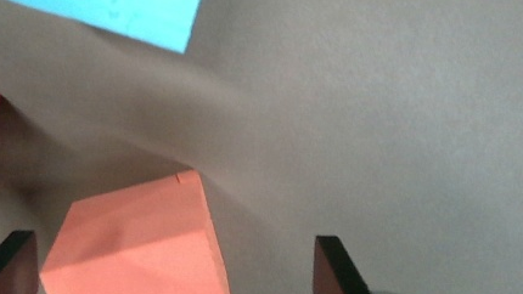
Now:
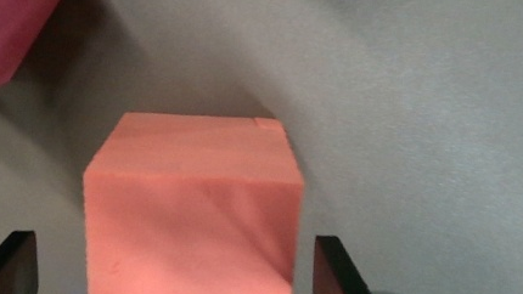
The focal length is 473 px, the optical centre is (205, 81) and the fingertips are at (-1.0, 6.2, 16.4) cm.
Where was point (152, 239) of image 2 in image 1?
out of view
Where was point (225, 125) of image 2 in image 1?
[152, 190]
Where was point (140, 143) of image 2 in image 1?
[84, 231]
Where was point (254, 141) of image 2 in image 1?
[175, 199]
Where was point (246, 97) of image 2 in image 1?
[162, 160]
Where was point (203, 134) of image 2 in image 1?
[132, 204]
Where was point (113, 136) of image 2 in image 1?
[62, 231]
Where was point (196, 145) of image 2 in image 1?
[126, 217]
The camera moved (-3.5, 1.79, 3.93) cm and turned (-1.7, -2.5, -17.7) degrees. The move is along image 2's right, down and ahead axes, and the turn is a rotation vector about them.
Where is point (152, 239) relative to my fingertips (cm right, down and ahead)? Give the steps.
Match in image 1: out of view, so can't triangulate
Depth ≈ 13.6 cm
Right of the camera = (x - centre x) * depth / focal length = (152 - 205) * 13.6 / 473 = -1.5 cm
Down from the camera = (y - centre y) * depth / focal length = (239 - 81) * 13.6 / 473 = 4.5 cm
From the fingertips = (right, down, depth) - fingertips = (-1.5, 4.5, 13.6) - (-1.0, 6.2, 16.4) = (-0.5, -1.7, -2.8) cm
Between the fingers? no
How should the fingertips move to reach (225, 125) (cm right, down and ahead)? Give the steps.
Match in image 1: (152, 190)
Lens distortion: small
With the camera's turn undone = (152, 190) rotated by (1.7, 2.5, 17.7) degrees = (145, 157)
Parallax in x = 145 - 225 = -80 px
Pixels from centre = 145 - 205 = -60 px
Depth = (focal length * move right - pixels from centre * move ahead) / parallax = (473 * (-3.5) - (-60) * 3.93) / (-80) = (-1655.5 - (-235.8)) / (-80) = -1419.7 / (-80) = 17.7 cm
Right of the camera = (x - centre x) * depth / focal length = (225 - 205) * 17.7 / 473 = 0.7 cm
Down from the camera = (y - centre y) * depth / focal length = (125 - 81) * 17.7 / 473 = 1.6 cm
From the fingertips = (right, down, depth) - fingertips = (0.7, 1.6, 17.7) - (-1.0, 6.2, 16.4) = (1.7, -4.6, 1.3) cm
Between the fingers? no
